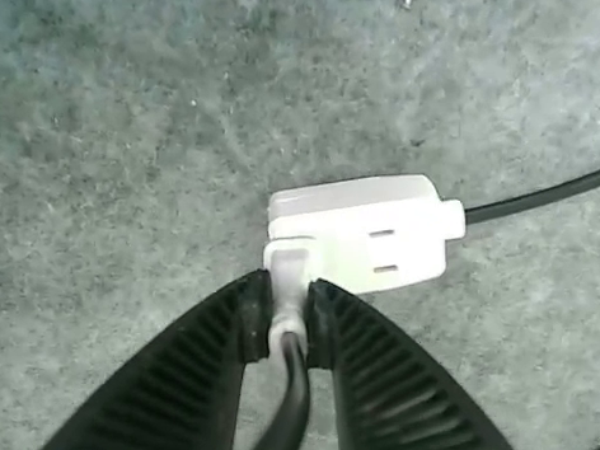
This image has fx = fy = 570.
Point <34, 61> — depth? Tell me briefly.
The z-distance from the camera to point <34, 61> is 155 millimeters.
Need to know how much deeper point <272, 123> is than point <374, 399>. Use a full sentence.
Along the optical axis, point <272, 123> lies beyond point <374, 399> by 69 millimeters.
Is point <570, 13> further away from the camera than point <101, 229>?
nope
Compute the depth of point <530, 103> in camera coordinates. Tell me briefly.
The depth of point <530, 103> is 165 millimeters.
From this vantage point, how far off is point <211, 333>? Tell me briefly.
Point <211, 333> is at a depth of 113 millimeters.
Kindly provide the distance between point <211, 333> and point <272, 123>. Tell me briefly.
Point <211, 333> and point <272, 123> sit about 72 millimeters from each other.
Distance, point <34, 61> to point <570, 13>? Use a full sentence.
The vector from point <34, 61> to point <570, 13> has a length of 146 millimeters.
